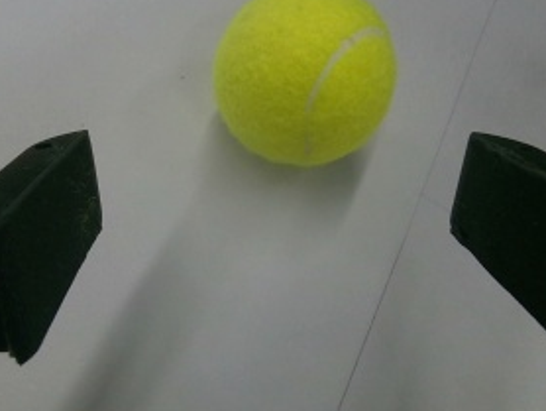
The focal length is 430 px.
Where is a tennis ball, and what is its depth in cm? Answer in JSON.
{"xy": [305, 63], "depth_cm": 13.0}
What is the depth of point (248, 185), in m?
0.174
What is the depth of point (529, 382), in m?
0.160
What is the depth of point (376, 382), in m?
0.149
